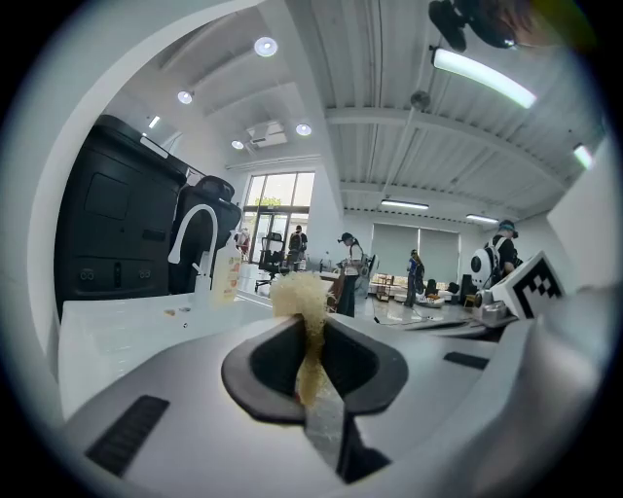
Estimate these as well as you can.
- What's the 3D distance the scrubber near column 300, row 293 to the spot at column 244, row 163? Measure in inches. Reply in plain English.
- Going straight from the scrubber near column 300, row 293 to the spot at column 244, row 163 covers 274.0in.
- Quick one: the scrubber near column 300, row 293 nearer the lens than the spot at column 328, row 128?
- yes
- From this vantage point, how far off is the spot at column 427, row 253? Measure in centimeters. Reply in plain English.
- The distance between the lens and the spot at column 427, row 253 is 435.9cm.
